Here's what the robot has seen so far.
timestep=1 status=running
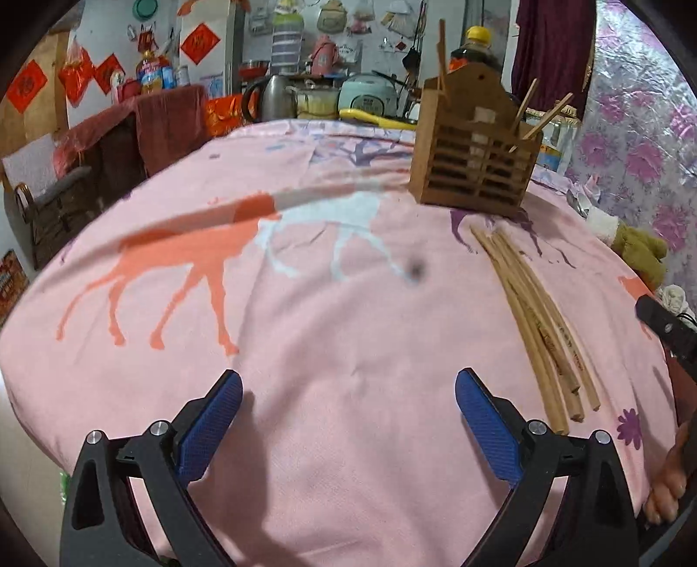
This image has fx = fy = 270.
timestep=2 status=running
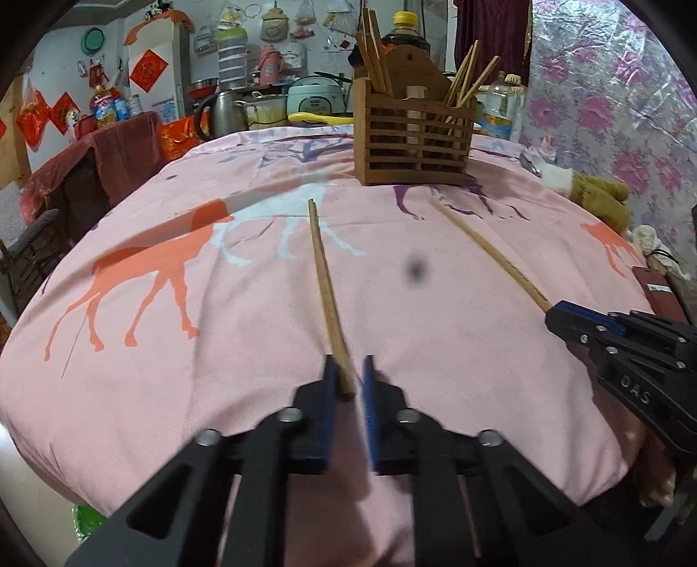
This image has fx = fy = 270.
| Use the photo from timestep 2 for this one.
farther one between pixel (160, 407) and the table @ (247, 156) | The table @ (247, 156) |
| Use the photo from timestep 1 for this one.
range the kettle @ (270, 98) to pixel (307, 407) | 1051 mm |
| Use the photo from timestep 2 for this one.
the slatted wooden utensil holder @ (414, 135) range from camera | 268 mm |
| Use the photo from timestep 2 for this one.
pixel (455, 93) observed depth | 266 mm |
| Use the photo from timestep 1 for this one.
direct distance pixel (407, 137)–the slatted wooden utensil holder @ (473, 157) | 370 mm |
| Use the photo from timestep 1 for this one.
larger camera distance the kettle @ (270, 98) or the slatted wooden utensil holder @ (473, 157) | The kettle |
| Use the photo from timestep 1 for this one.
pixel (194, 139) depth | 1499 mm |
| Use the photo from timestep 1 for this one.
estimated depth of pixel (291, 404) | 117 mm |
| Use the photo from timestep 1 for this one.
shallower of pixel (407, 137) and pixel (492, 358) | Pixel (492, 358) |
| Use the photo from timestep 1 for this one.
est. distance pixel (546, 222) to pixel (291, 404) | 417 mm |
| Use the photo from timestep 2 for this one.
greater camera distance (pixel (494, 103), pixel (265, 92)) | Pixel (265, 92) |
